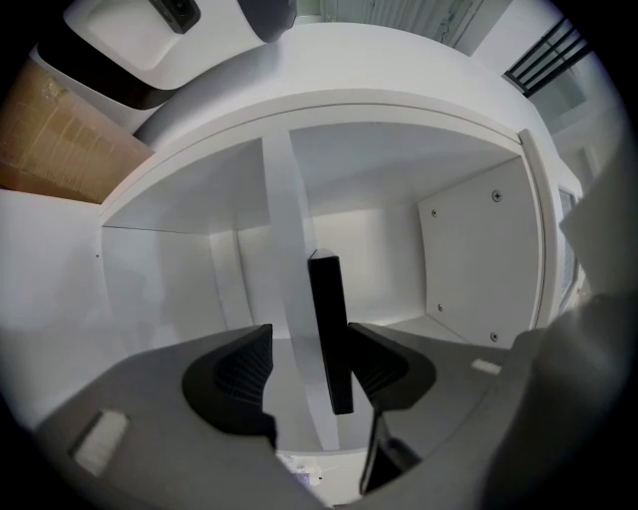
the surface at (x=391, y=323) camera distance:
30.1 cm
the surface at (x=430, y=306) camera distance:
27.5 cm
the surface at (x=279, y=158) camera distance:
6.9 cm
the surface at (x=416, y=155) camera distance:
10.0 cm
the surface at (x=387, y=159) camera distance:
10.9 cm
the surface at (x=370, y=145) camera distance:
8.9 cm
